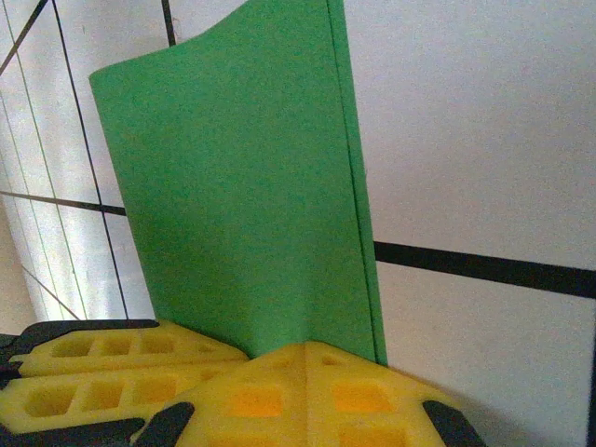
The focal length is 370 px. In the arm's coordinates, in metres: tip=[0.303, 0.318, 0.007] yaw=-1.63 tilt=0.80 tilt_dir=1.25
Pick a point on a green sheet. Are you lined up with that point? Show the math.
Green sheet: at (230, 125)
Spot straight below the gripper: (311, 359)
Error right in the image ≈ -0.024 m
Error up in the image ≈ 0.059 m
Image right, in the arm's axes = (cos(yaw), sin(yaw)) = (cos(-1.63), sin(-1.63)) = (-0.059, -0.998)
Image up, in the arm's axes = (-sin(yaw), cos(yaw)) = (0.998, -0.059)
Move = error right · image right + error up · image up = -0.024 · (-0.059, -0.998) + 0.059 · (0.998, -0.059) = (0.060, 0.020) m
Goal = tip + move = (0.303, 0.318) + (0.060, 0.020) = (0.363, 0.338) m
Distance to move = √(0.060² + 0.020²) = 0.063 m
Lined up (within 0.02 m)? 0.063 ≥ 0.02, so no
